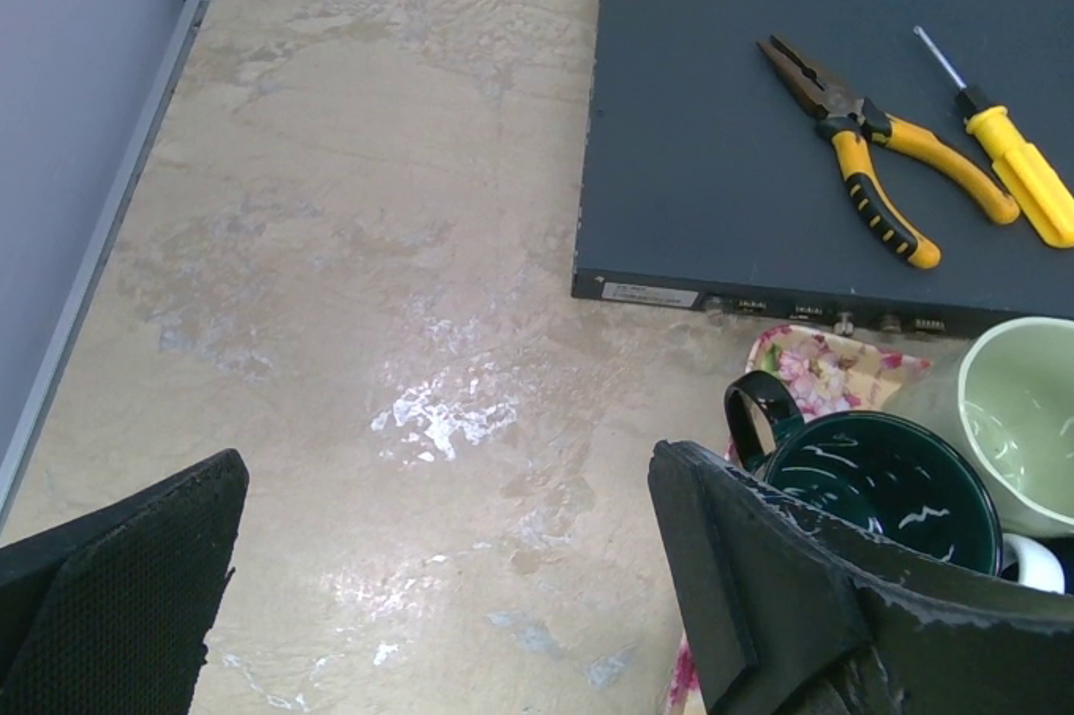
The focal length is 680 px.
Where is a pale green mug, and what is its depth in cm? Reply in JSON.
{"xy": [1035, 403], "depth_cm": 31.3}
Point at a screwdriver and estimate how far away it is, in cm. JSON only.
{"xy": [1027, 174], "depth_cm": 34.1}
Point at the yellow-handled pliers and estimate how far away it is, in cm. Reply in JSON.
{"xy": [855, 122], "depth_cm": 36.1}
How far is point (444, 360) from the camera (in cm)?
38.4
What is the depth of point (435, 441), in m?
0.368
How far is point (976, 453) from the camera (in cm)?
26.1
